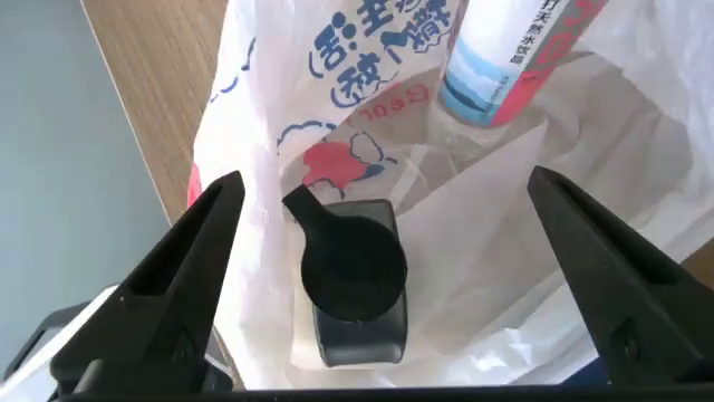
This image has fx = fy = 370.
I want to know how far the point at (25, 95) is from the camera. Answer in cm. Just the number.
118.5
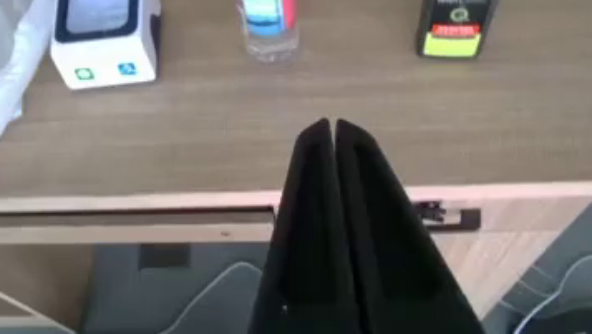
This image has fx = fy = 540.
I want to know how far the point at (466, 105) is from the camera. Answer in cm. Just the number.
53.5
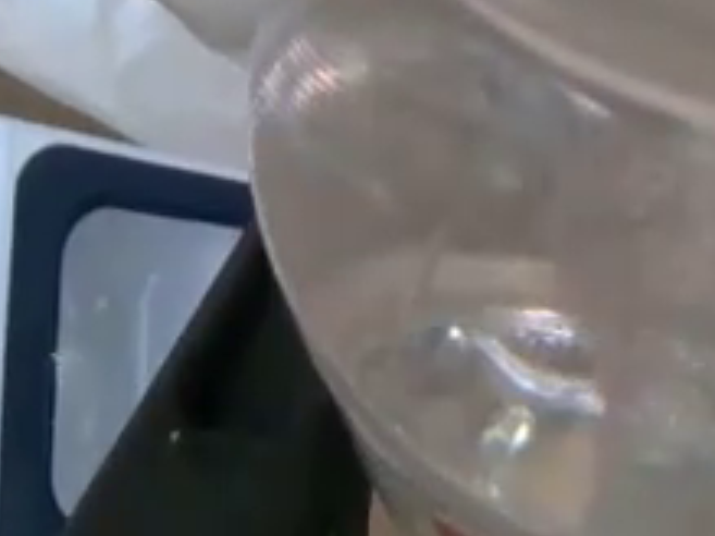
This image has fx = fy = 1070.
I want to know how far the point at (187, 83) is from the camera. Answer in cm. Just the number.
25.4
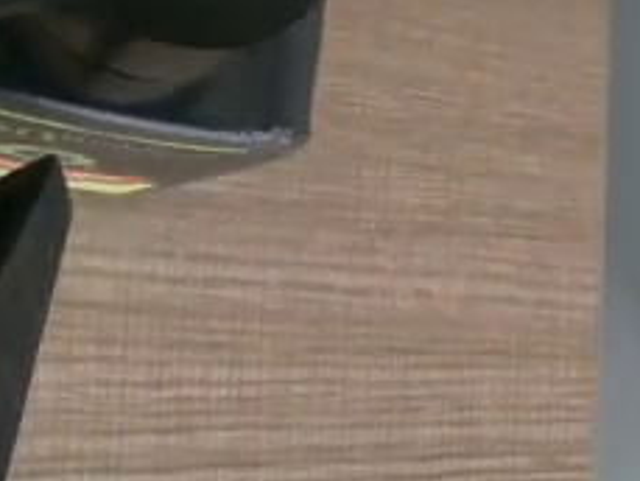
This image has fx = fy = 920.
I want to know how far the point at (90, 339) is from the camera. Answer in cm. Just the number.
20.7
